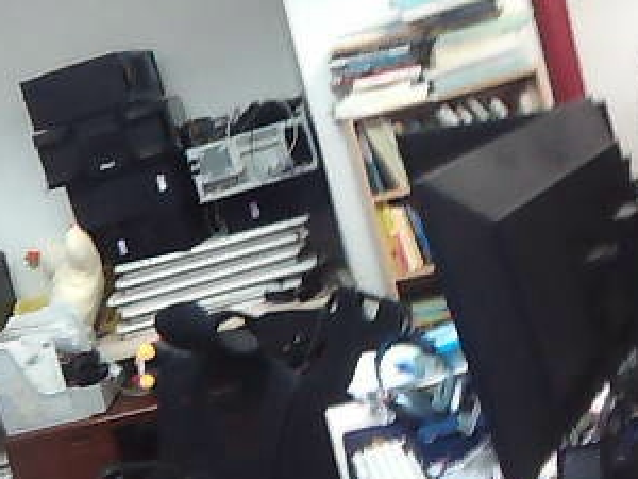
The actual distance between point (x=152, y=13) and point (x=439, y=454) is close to 8 ft.
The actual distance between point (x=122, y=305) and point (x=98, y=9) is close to 4 ft.
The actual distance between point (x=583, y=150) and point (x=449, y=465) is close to 2 ft.
